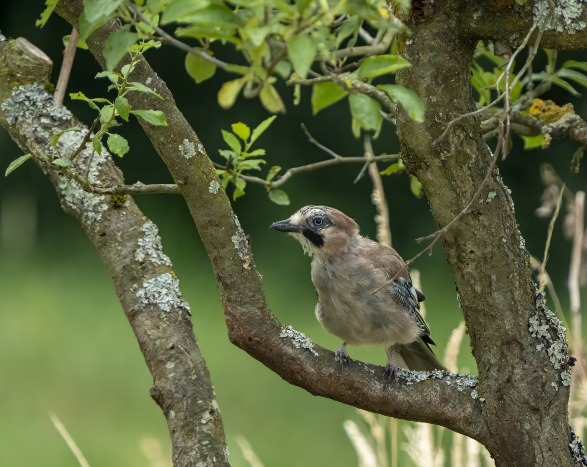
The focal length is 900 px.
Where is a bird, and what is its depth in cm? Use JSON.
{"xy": [363, 289], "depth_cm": 96.1}
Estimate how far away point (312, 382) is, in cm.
81.8
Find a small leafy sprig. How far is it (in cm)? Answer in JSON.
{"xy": [121, 103], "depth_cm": 67.7}
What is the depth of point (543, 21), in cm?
70.8
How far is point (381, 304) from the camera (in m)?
0.954
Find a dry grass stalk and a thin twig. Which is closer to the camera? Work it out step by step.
Dry grass stalk: at (549, 237), depth ≈ 81.1 cm
Thin twig: at (460, 214), depth ≈ 70.4 cm
Depths: 70.4 < 81.1
Answer: thin twig
